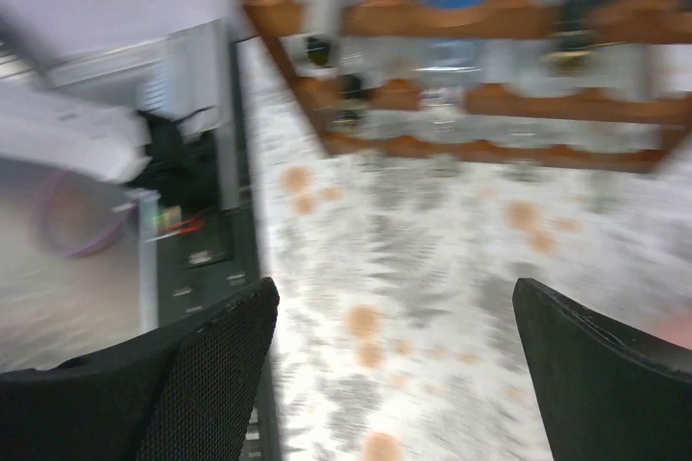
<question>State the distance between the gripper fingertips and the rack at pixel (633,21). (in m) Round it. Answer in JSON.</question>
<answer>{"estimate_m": 0.29}</answer>
